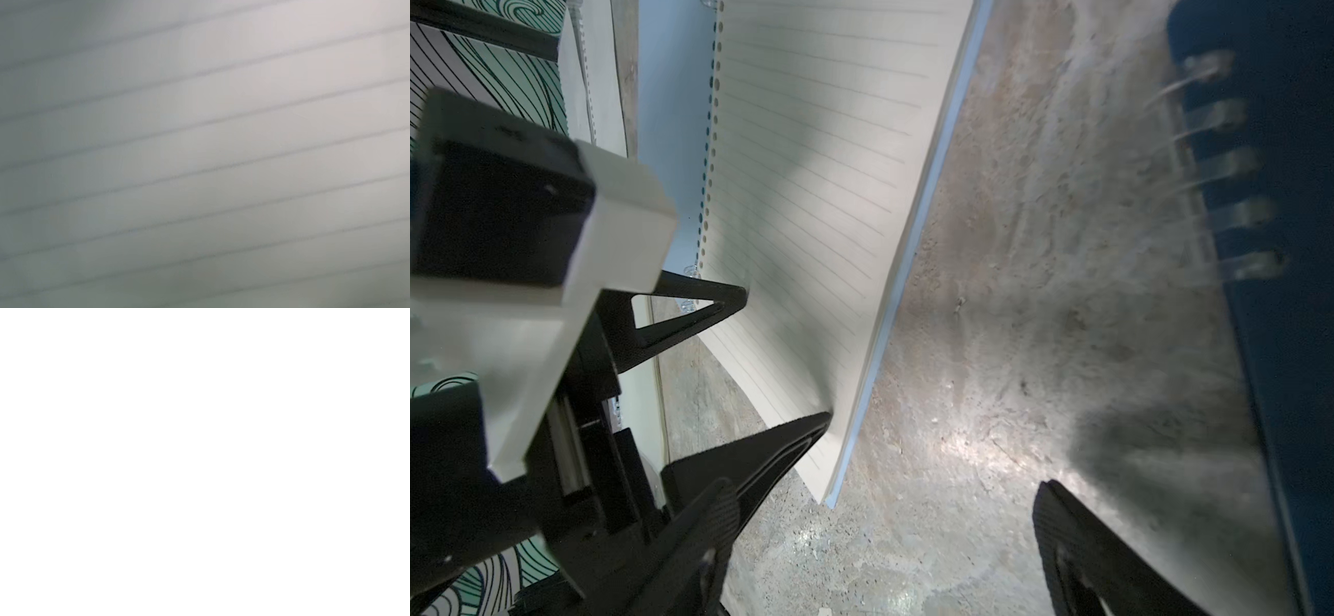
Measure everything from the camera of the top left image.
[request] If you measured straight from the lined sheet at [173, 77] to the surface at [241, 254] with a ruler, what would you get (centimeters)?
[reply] 3.9 centimeters.
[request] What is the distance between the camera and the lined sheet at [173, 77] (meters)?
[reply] 0.084 meters.
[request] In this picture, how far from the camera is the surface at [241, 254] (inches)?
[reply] 3.5 inches.
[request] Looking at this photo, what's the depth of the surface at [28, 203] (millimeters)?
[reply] 99 millimeters.
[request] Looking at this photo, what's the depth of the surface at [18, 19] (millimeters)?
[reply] 90 millimeters.
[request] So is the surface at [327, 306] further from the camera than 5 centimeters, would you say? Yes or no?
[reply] Yes.
